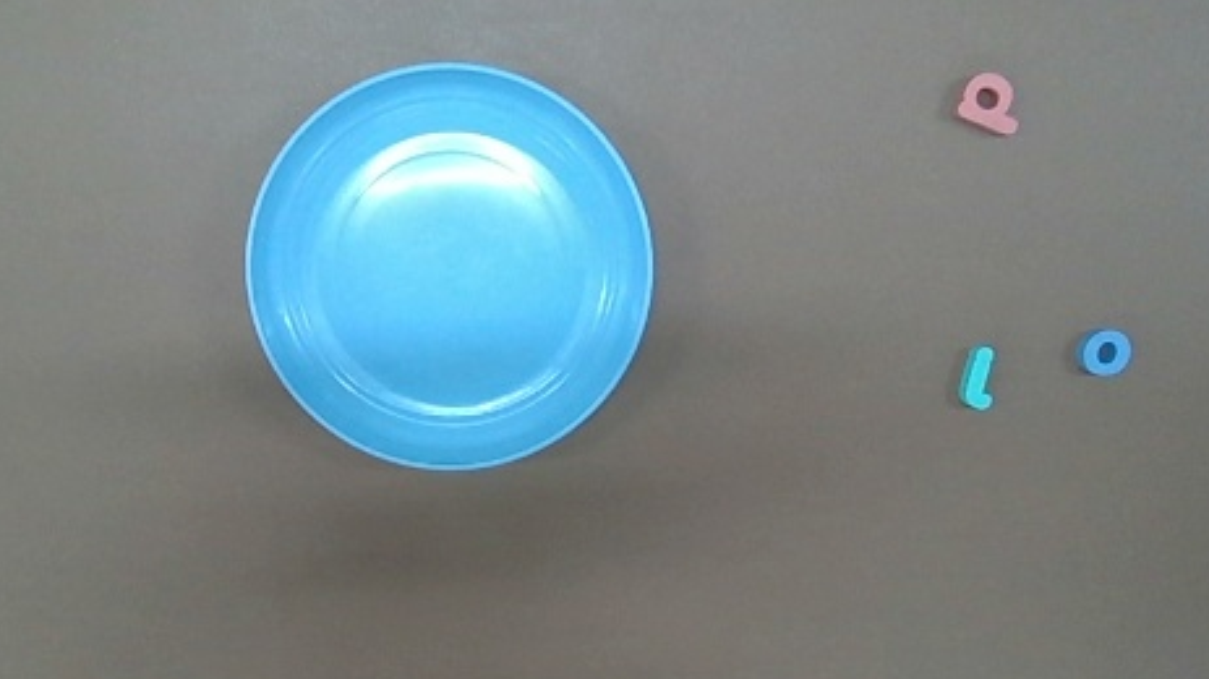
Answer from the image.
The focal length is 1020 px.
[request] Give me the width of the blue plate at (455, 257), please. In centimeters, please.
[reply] 19.7 cm
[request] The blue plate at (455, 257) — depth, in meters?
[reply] 0.510 m
